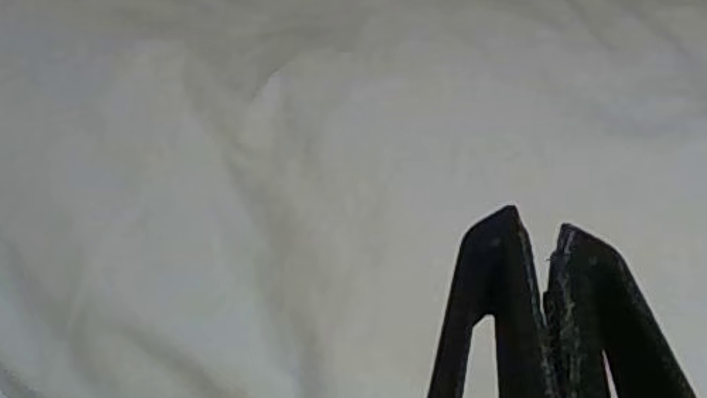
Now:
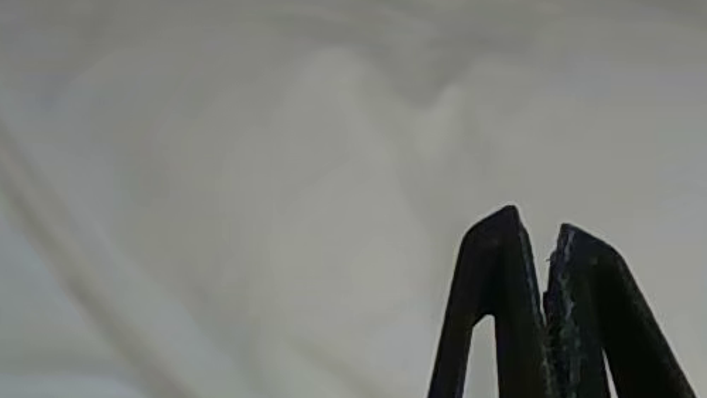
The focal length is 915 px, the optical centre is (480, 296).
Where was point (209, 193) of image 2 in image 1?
[37, 184]
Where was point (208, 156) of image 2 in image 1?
[36, 148]
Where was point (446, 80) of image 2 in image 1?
[275, 70]
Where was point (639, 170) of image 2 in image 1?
[462, 159]
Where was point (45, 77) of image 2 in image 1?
out of view
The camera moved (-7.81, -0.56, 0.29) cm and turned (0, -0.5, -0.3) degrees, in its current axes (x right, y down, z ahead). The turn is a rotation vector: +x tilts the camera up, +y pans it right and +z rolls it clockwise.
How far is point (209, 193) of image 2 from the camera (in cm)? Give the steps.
Same point in image 1: (37, 184)
Lens distortion: small
Corrected for the turn = (37, 184) rotated by (0, 0.5, 0.3) degrees = (47, 182)
Shift in x = 47 − 209 = -162 px
Pixels from centre = 47 − 480 = -433 px
Depth = (focal length × move right − pixels from centre × move ahead) ÷ shift = (915 × (-7.81) − (-433) × 0.29) ÷ (-162) = (-7146.15 − (-125.57)) ÷ (-162) = -7020.58 ÷ (-162) = 43.3 cm
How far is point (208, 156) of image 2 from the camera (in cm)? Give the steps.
Same point in image 1: (36, 148)
Lens distortion: small
Corrected for the turn = (36, 148) rotated by (0, 0.5, 0.3) degrees = (47, 146)
Shift in x = 47 − 208 = -161 px
Pixels from centre = 47 − 480 = -433 px
Depth = (focal length × move right − pixels from centre × move ahead) ÷ shift = (915 × (-7.81) − (-433) × 0.29) ÷ (-161) = (-7146.15 − (-125.57)) ÷ (-161) = -7020.58 ÷ (-161) = 43.6 cm
